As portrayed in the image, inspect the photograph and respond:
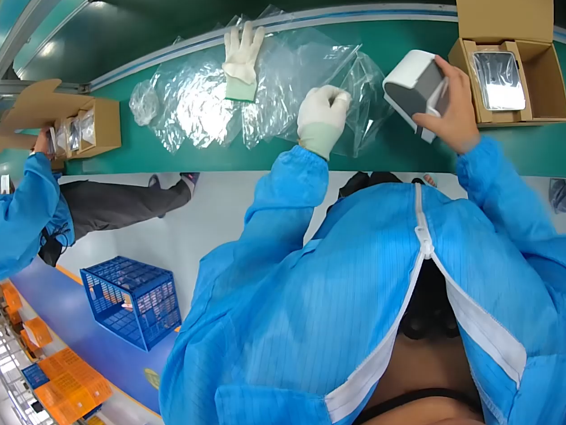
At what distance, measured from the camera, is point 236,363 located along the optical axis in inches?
7.07

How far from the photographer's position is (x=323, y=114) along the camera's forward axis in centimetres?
37.9

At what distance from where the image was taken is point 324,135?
1.261 feet

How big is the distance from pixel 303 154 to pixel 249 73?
27.0 centimetres

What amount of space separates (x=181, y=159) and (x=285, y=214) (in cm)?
41.2

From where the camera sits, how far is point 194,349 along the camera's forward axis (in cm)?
17.2

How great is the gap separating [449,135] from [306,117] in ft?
0.684

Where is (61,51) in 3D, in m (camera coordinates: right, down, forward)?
(-1.098, -0.772, 0.856)

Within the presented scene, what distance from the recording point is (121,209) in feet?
3.789

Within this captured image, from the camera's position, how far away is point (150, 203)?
1287mm

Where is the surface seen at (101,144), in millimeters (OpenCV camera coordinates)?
(-529, -189, 664)

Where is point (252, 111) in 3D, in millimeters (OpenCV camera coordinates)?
(-63, -212, 554)

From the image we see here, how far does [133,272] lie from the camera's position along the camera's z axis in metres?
1.870

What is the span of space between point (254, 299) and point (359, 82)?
429mm

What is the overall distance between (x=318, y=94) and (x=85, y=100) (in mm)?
730

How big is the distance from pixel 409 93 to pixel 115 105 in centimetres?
80.2

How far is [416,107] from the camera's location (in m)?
0.340

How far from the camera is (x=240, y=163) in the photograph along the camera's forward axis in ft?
1.977
